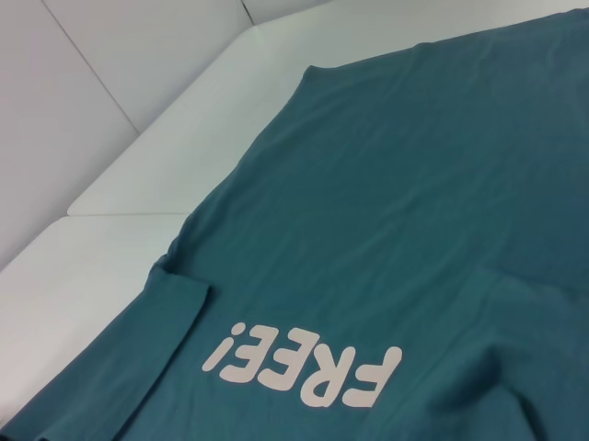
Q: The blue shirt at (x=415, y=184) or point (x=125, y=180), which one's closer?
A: the blue shirt at (x=415, y=184)
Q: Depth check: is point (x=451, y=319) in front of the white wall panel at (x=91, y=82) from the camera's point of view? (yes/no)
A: yes
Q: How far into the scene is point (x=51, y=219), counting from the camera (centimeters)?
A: 91 cm
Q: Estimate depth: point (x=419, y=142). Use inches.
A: 22 in
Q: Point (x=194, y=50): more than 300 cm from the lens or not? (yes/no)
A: no
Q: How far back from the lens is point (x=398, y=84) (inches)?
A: 27 in
